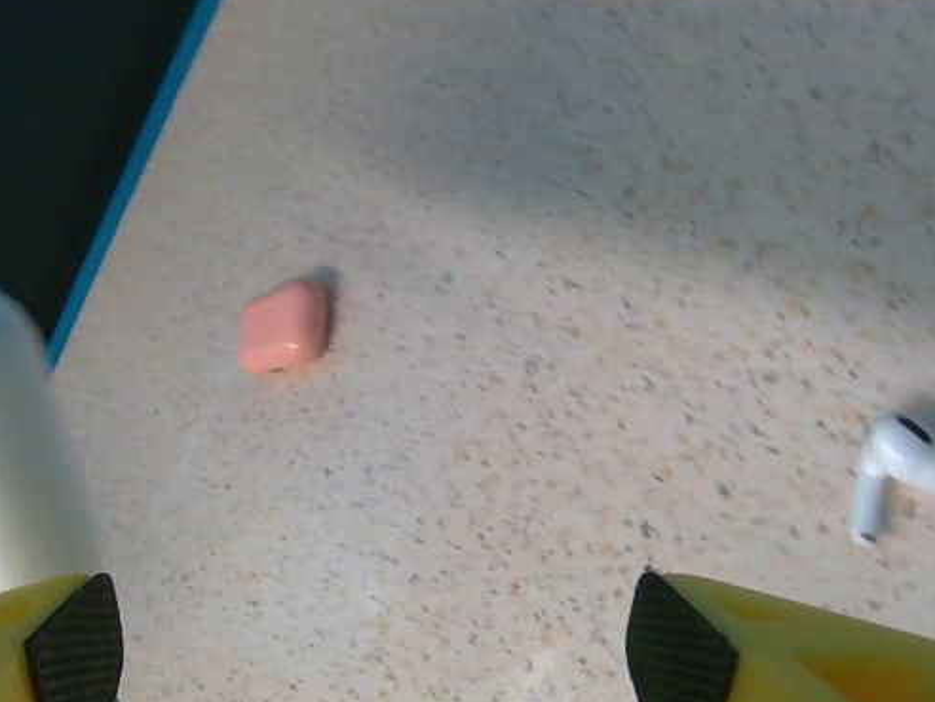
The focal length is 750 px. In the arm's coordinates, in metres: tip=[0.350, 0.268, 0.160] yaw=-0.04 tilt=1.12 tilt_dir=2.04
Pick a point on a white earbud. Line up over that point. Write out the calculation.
White earbud: pixel (905, 451)
Spot straight below the gripper: (796, 648)
Gap right in the picture ≈ 0.038 m
Gap up in the picture ≈ 0.041 m
Picture right, in the arm's axes = (cos(yaw), sin(yaw)) = (cos(-0.04), sin(-0.04)) = (0.999, -0.040)
Picture up, in the arm's axes = (-sin(yaw), cos(yaw)) = (0.040, 0.999)
Move = gap right × picture right + gap up × picture up = 0.038 × (0.999, -0.040) + 0.041 × (0.040, 0.999) = (0.040, 0.039) m
Target = tip + move = (0.350, 0.268) + (0.040, 0.039) = (0.390, 0.307) m
Length of the move = √(0.040² + 0.039²) = 0.056 m
Already lined up (within 0.02 m)? 0.056 ≥ 0.02, so no
